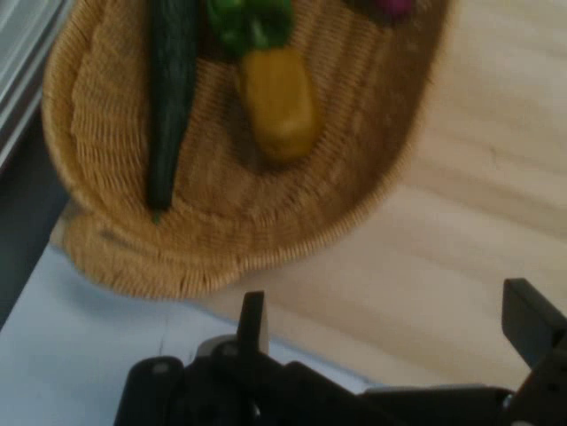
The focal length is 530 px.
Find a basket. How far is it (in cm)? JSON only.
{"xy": [241, 216], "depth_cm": 41.5}
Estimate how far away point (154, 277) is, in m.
0.35
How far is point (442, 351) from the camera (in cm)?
39.6
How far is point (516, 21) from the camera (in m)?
0.47
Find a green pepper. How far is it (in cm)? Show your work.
Position in the image: (244, 26)
Opposite edges: (212, 28), (291, 28)
Apparent size = 291 - 212 = 79 px
Real size ~ 6.4 cm
Distance from the camera = focal length * real size / apparent size = 530 * 6.4 / 79 = 42.9 cm
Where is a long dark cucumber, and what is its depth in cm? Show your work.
Position in the image: (174, 18)
Opposite edges: (150, 104), (191, 105)
Apparent size = sqrt((191 - 150)**2 + (105 - 104)**2) = 41 px
Real size ~ 3.0 cm
Distance from the camera = focal length * real size / apparent size = 530 * 3.0 / 41 = 38.8 cm
